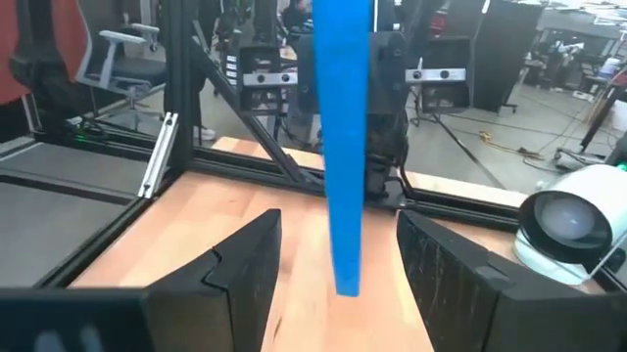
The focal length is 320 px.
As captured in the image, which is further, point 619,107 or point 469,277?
point 619,107

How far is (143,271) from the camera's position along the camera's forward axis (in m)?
0.37

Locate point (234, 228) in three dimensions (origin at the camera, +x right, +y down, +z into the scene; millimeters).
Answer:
(-118, 77, 472)

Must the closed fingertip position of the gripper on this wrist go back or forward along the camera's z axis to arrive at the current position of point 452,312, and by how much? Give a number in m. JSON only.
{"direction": "back", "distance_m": 0.035}

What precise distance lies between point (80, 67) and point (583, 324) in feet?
8.90

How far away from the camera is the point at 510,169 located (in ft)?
11.96

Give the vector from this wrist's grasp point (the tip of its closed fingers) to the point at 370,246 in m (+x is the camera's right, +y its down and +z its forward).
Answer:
(0.078, 0.091, 0.382)

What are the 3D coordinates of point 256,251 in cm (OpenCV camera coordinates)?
(-1.3, 1.7, 7.2)

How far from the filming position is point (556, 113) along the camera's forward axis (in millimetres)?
4587

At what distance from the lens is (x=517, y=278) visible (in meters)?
0.06

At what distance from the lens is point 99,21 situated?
217.5 cm

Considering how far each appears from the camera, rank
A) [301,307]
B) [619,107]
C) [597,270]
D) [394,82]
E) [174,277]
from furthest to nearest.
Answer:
[619,107], [597,270], [301,307], [394,82], [174,277]

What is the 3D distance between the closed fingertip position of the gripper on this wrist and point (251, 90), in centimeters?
18.2

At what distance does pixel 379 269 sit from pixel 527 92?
18.542 feet

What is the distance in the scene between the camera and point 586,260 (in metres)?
0.44

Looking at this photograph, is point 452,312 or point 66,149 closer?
point 452,312

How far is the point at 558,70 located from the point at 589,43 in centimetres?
43.7

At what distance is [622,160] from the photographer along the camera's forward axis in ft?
10.20

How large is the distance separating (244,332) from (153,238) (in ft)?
1.35

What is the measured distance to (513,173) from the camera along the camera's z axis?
3.53 metres

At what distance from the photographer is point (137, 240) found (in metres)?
0.41

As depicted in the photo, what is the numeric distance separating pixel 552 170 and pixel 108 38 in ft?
15.43

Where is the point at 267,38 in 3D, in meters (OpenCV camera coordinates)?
(-0.037, -0.112, 0.256)

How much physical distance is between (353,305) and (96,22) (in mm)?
2644

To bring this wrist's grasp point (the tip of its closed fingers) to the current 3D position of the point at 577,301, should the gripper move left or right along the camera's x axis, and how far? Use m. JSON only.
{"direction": "right", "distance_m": 0.026}

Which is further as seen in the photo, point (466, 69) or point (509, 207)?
point (509, 207)

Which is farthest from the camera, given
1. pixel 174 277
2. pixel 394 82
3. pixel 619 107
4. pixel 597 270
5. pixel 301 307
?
pixel 619 107
